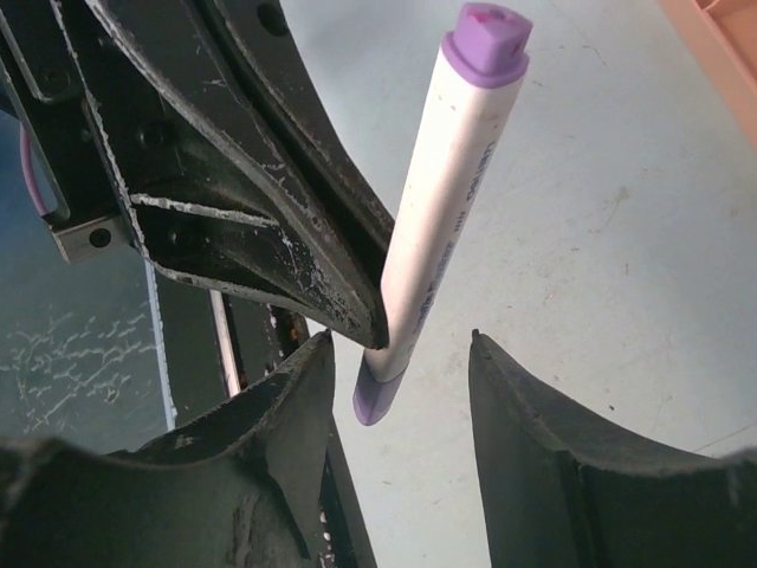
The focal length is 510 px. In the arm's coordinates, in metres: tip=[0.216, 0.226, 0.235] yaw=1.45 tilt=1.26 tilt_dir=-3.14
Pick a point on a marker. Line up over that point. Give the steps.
Marker: pixel (480, 68)
Spot straight below the gripper: (401, 342)
Offset right in the picture ≈ 0.044 m
Offset up in the picture ≈ 0.014 m
Picture right, in the arm's axes = (cos(yaw), sin(yaw)) = (cos(1.45), sin(1.45)) = (0.121, 0.993)
Picture up, in the arm's axes = (-sin(yaw), cos(yaw)) = (-0.993, 0.121)
Move = offset right × picture right + offset up × picture up = 0.044 × (0.121, 0.993) + 0.014 × (-0.993, 0.121) = (-0.009, 0.045) m
Goal = tip + move = (0.216, 0.226) + (-0.009, 0.045) = (0.207, 0.271) m
Length of the move = √((-0.009)² + 0.045²) = 0.046 m
Lined up already (within 0.02 m)? 0.046 ≥ 0.02, so no
